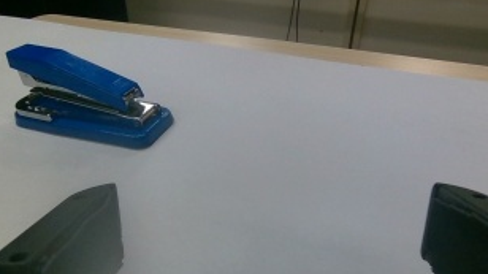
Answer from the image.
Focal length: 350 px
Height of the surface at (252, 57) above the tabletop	0 mm
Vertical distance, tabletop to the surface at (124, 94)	34 mm
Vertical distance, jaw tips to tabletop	73 mm
